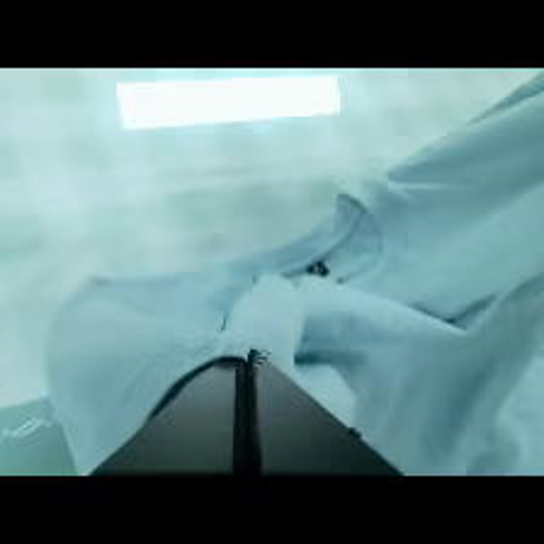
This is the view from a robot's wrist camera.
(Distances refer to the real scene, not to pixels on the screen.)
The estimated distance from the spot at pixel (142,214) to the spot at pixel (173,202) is 3.5 centimetres.
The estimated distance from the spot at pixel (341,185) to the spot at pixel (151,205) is 21.5 centimetres.
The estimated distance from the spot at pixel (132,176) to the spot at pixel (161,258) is 8.9 centimetres.
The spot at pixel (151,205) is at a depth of 54.0 centimetres.
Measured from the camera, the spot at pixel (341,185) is 63.5 centimetres away.
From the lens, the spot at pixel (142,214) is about 53.3 centimetres away.
